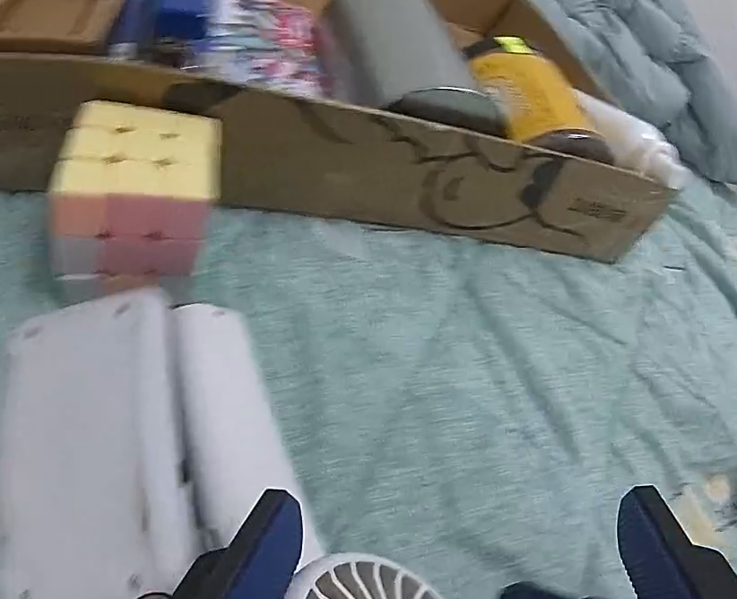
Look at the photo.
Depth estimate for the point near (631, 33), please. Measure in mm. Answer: 647 mm
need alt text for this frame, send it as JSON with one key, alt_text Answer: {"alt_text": "Blurry wrist-camera view of a puzzle cube and white objects on green-blue fabric, with a filled cardboard box behind them"}
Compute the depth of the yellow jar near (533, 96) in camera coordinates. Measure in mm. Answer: 327 mm
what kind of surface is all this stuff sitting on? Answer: Rumpled green-blue fabric
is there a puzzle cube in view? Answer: Yes, there's one at the left with a pale yellow top.
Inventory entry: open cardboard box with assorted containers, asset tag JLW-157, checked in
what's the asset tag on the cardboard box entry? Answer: JLW-157
